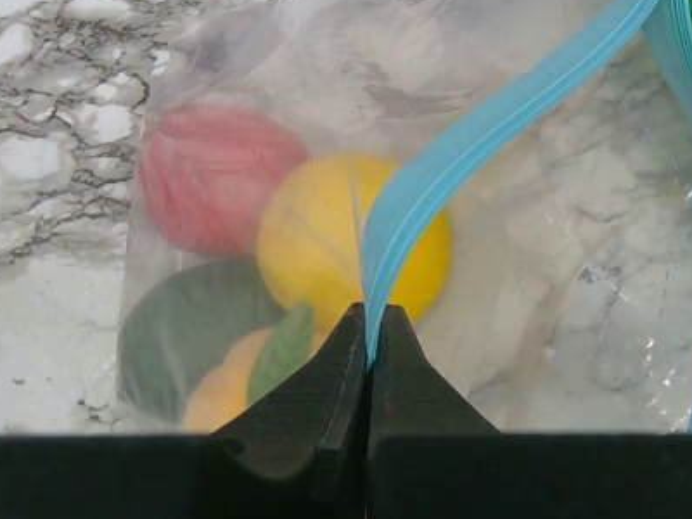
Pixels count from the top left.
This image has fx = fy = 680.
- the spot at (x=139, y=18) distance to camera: 380 mm
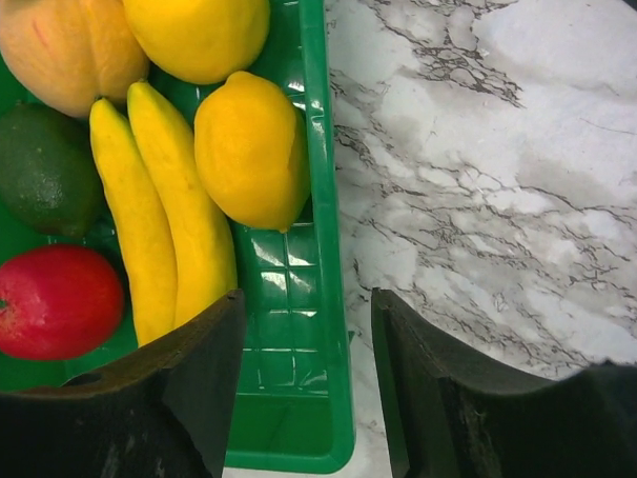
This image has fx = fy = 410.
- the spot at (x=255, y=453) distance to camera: 227 mm
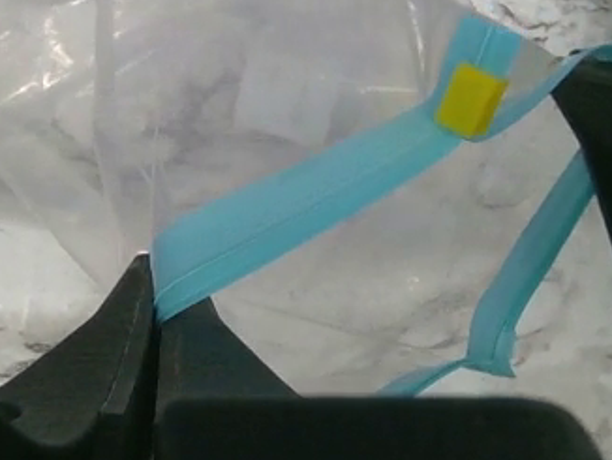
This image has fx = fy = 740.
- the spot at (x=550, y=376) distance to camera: 410 mm
